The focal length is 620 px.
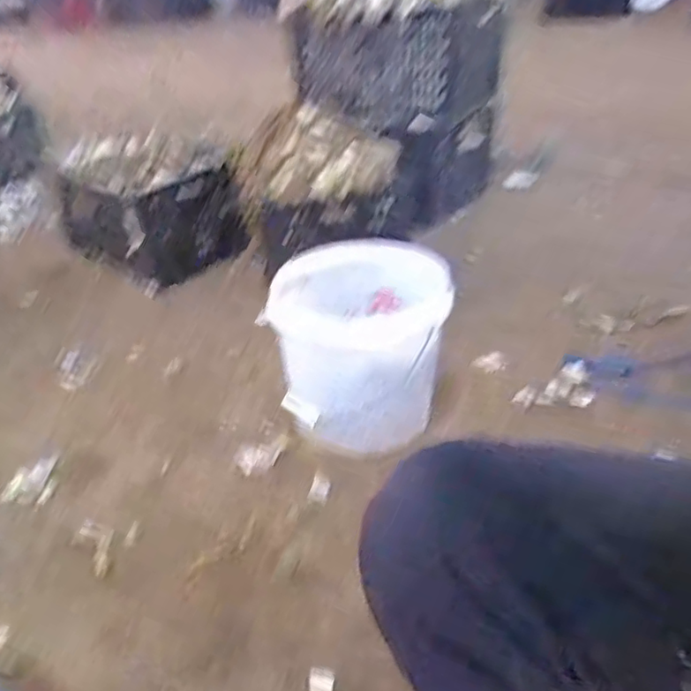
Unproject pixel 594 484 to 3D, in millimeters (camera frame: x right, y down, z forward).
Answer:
(130, 75, 335)

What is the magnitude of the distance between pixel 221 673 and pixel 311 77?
4.992 feet

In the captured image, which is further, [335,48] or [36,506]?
[335,48]

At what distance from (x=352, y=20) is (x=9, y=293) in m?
1.030

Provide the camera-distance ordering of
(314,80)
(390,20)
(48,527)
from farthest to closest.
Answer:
(314,80) > (390,20) > (48,527)

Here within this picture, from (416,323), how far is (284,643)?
0.443 metres

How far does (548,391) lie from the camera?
103.6cm

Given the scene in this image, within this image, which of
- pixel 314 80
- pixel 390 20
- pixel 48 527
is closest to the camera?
pixel 48 527

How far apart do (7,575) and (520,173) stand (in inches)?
68.45

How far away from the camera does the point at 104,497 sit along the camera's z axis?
0.860m

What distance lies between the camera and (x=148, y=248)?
1553mm

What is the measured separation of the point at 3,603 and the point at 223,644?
298mm

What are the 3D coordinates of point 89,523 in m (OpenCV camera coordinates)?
(-0.362, 0.252, 0.820)

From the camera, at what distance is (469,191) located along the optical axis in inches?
77.69

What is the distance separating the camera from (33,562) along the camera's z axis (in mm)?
770

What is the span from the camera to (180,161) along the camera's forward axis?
145.2cm

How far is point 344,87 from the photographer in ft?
5.621

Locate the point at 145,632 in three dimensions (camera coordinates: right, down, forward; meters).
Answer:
(-0.234, 0.334, 0.667)

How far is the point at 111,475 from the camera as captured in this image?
0.886 m

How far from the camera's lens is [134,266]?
159.6 cm

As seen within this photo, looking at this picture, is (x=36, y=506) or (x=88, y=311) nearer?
(x=36, y=506)

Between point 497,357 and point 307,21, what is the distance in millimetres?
1002
